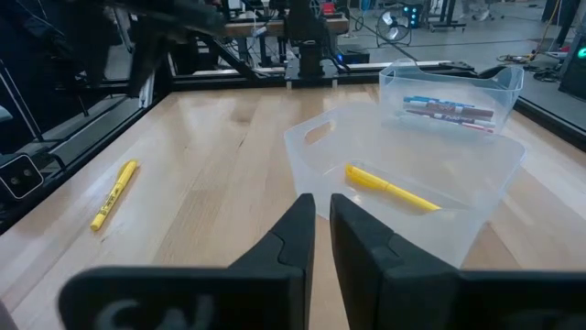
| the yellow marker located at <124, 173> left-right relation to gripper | left |
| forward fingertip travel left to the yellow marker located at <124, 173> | 274 mm |
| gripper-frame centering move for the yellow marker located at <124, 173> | left: 240 mm; down: 97 mm |
